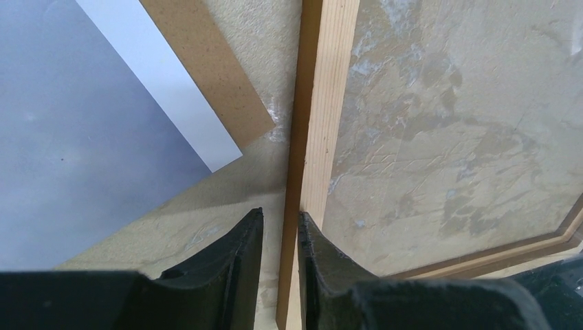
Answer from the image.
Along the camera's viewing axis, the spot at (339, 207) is 186 millimetres out.
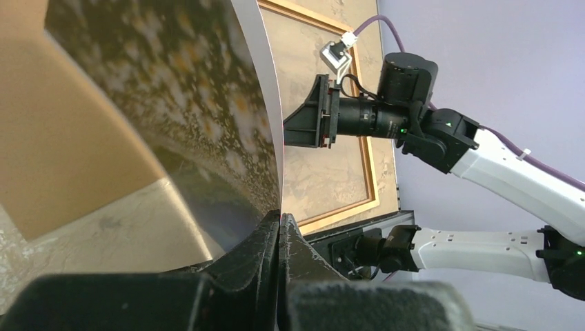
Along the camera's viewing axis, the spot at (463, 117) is 388 millimetres out.
